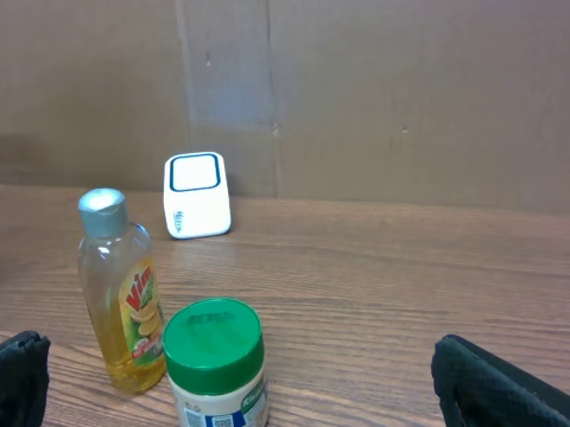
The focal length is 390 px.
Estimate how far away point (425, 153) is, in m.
0.560
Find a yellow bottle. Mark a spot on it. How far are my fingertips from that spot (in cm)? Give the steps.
Where the fingertips would meet: pixel (248, 353), depth ≈ 9.5 cm
Yellow bottle: pixel (116, 272), depth ≈ 26.9 cm
Ahead = object depth − fingertip depth = 26.9 − 9.5 = 17.4 cm
Right of the fingertips ≈ -9.2 cm
Down from the fingertips ≈ 0.7 cm
Distance = √(ahead² + right² + down²) = √(17.4² + (-9.2)² + 0.7²) = 19.7 cm
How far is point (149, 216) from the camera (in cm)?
62.5
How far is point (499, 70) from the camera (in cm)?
48.8
